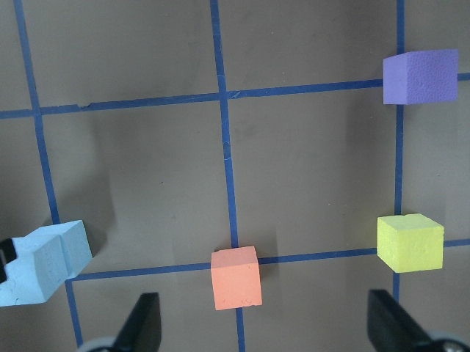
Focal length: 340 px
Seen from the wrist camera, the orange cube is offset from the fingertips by 1.7 centimeters to the left.
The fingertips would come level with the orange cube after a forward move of 26.8 centimeters.
